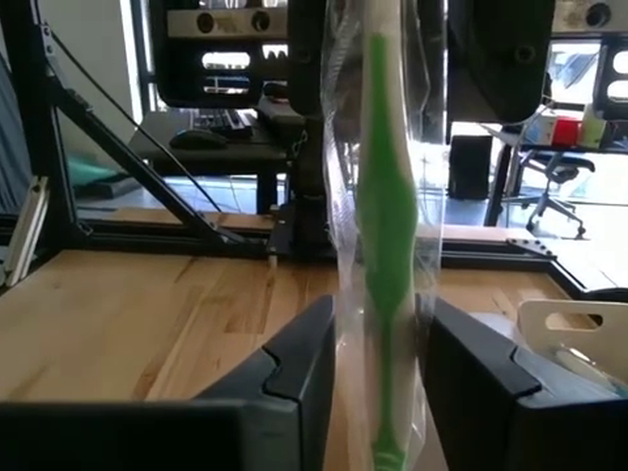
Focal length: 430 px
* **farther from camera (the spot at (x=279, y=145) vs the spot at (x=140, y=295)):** The spot at (x=279, y=145)
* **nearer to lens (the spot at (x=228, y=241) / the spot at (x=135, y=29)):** The spot at (x=228, y=241)
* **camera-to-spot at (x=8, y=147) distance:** 274.2 centimetres
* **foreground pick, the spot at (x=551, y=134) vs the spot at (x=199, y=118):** The spot at (x=199, y=118)
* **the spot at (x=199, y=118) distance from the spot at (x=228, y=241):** 66.8 centimetres
